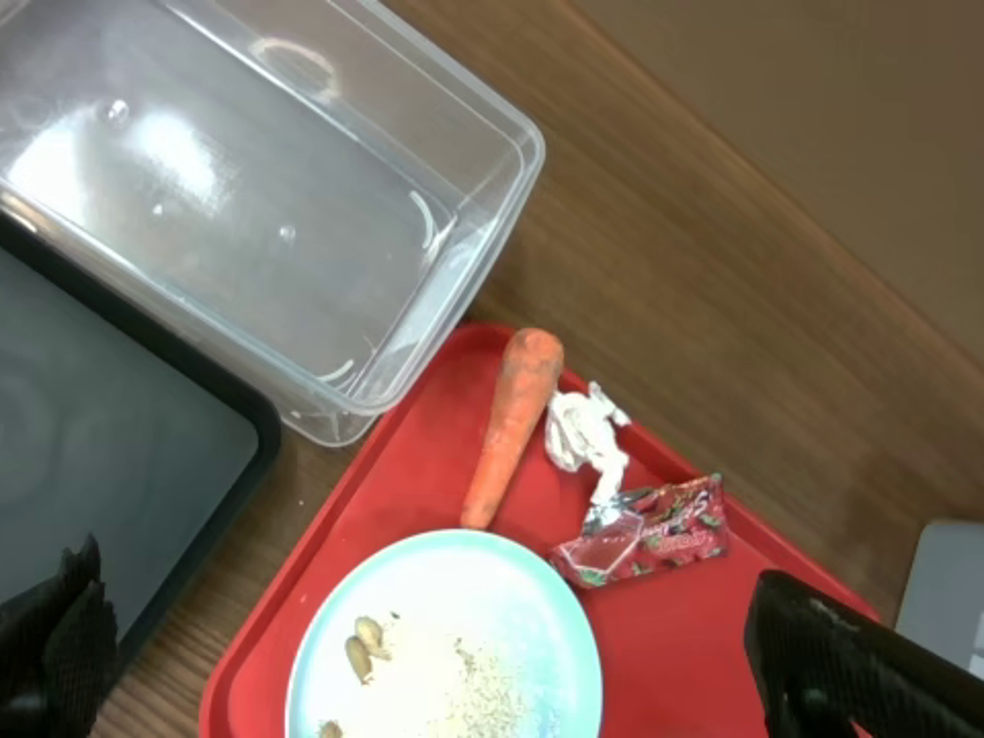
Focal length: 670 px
(1) Which way should the end effector shift to line up with the carrot at (536, 355), left or right?
Solution: Right
(2) Which side of the fingers is the plate at (462, 583) on, and how far over?
Solution: 1.9 centimetres right
(3) Distance from the jaw tips to the carrot at (536, 355) along the approach axis?
Solution: 28.7 centimetres
